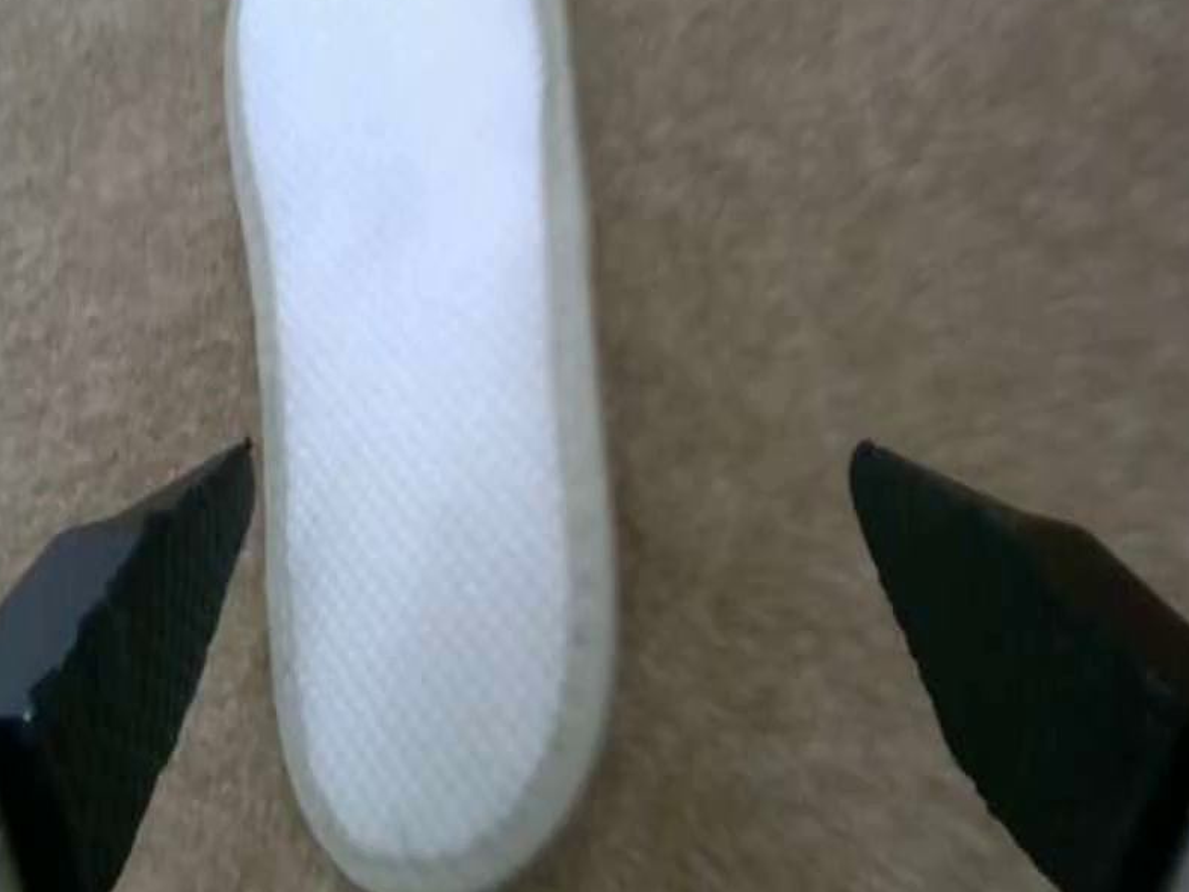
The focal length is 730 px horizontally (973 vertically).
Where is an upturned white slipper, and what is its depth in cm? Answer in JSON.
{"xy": [419, 384], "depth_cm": 16.3}
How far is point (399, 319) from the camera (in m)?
0.168
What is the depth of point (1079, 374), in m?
0.157
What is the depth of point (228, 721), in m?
0.171
